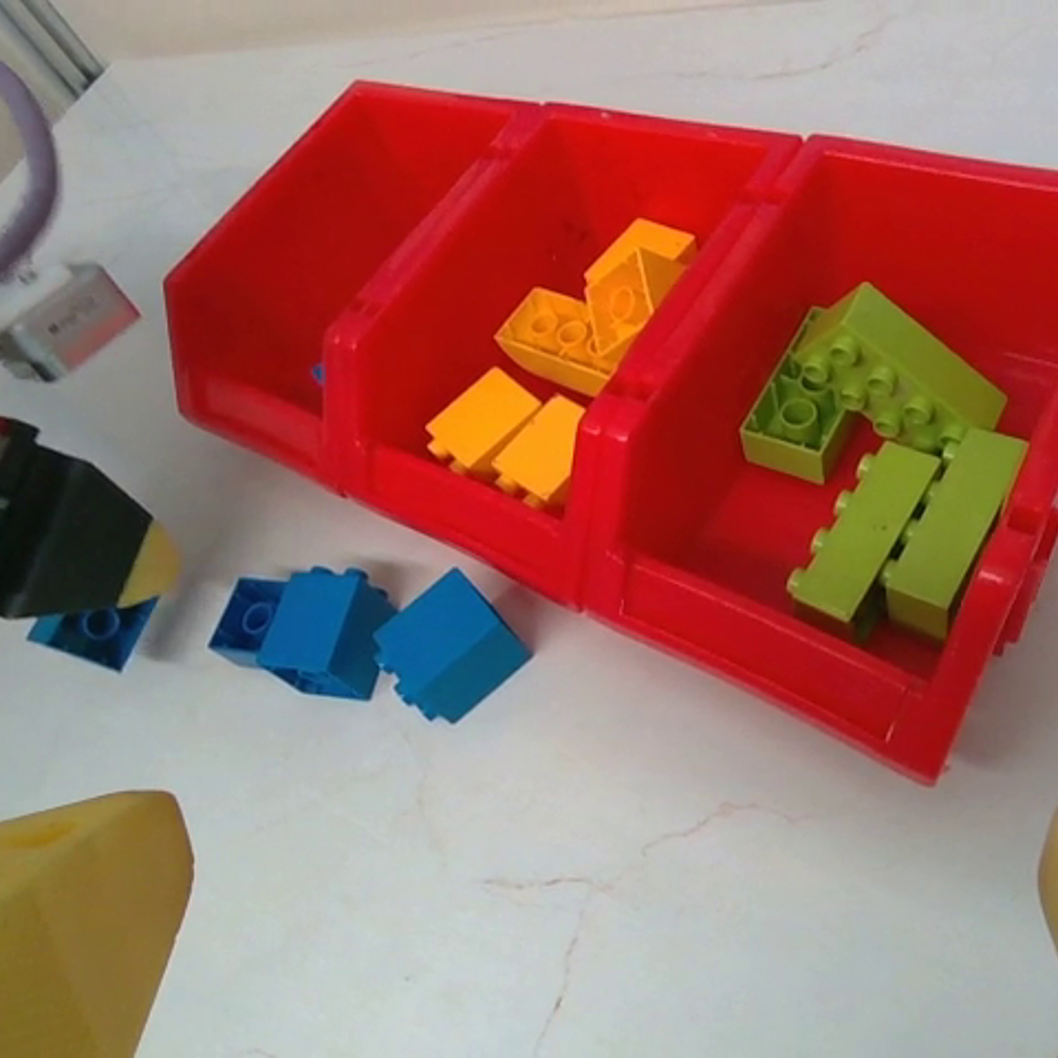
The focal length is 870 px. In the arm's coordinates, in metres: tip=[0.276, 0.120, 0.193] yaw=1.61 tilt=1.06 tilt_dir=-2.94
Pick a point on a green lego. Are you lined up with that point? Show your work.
Green lego: pixel (924, 583)
Where the gripper would land if lowered straight down: (793, 990)
Error right in the image ≈ 0.053 m
Error up in the image ≈ 0.101 m
Image right, in the arm's axes = (cos(yaw), sin(yaw)) = (cos(1.61), sin(1.61)) = (-0.039, 0.999)
Image up, in the arm's axes = (-sin(yaw), cos(yaw)) = (-0.999, -0.039)
Move = error right × image right + error up × image up = 0.053 × (-0.039, 0.999) + 0.101 × (-0.999, -0.039) = (-0.103, 0.049) m
Goal = tip + move = (0.276, 0.120) + (-0.103, 0.049) = (0.173, 0.169) m
Distance to move = √((-0.103)² + 0.049²) = 0.114 m
Lined up (within 0.02 m)? 0.114 ≥ 0.02, so no
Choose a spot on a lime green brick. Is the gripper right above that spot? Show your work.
Lime green brick: pixel (884, 364)
Where the gripper would land if lowered straight down: (793, 990)
Error right in the image ≈ 0.054 m
Error up in the image ≈ 0.172 m
Image right, in the arm's axes = (cos(yaw), sin(yaw)) = (cos(1.61), sin(1.61)) = (-0.039, 0.999)
Image up, in the arm's axes = (-sin(yaw), cos(yaw)) = (-0.999, -0.039)
Move = error right × image right + error up × image up = 0.054 × (-0.039, 0.999) + 0.172 × (-0.999, -0.039) = (-0.174, 0.047) m
Goal = tip + move = (0.276, 0.120) + (-0.174, 0.047) = (0.102, 0.167) m
Distance to move = √((-0.174)² + 0.047²) = 0.180 m
Lined up (within 0.02 m)? 0.180 ≥ 0.02, so no
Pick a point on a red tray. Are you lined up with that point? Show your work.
Red tray: pixel (435, 247)
Where the gripper would land if lowered straight down: (793, 990)
Error right in the image ≈ -0.098 m
Error up in the image ≈ 0.247 m
Image right, in the arm's axes = (cos(yaw), sin(yaw)) = (cos(1.61), sin(1.61)) = (-0.039, 0.999)
Image up, in the arm's axes = (-sin(yaw), cos(yaw)) = (-0.999, -0.039)
Move = error right × image right + error up × image up = -0.098 × (-0.039, 0.999) + 0.247 × (-0.999, -0.039) = (-0.243, -0.108) m
Goal = tip + move = (0.276, 0.120) + (-0.243, -0.108) = (0.033, 0.012) m
Distance to move = √((-0.243)² + (-0.108)²) = 0.266 m
Lined up (within 0.02 m)? 0.266 ≥ 0.02, so no
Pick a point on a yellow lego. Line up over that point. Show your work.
Yellow lego: pixel (472, 428)
Where the gripper would land if lowered straight down: (793, 990)
Error right in the image ≈ -0.097 m
Error up in the image ≈ 0.194 m
Image right, in the arm's axes = (cos(yaw), sin(yaw)) = (cos(1.61), sin(1.61)) = (-0.039, 0.999)
Image up, in the arm's axes = (-sin(yaw), cos(yaw)) = (-0.999, -0.039)
Move = error right × image right + error up × image up = -0.097 × (-0.039, 0.999) + 0.194 × (-0.999, -0.039) = (-0.190, -0.104) m
Goal = tip + move = (0.276, 0.120) + (-0.190, -0.104) = (0.086, 0.016) m
Distance to move = √((-0.190)² + (-0.104)²) = 0.217 m
Lined up to begin with (within 0.02 m)? 0.217 ≥ 0.02, so no
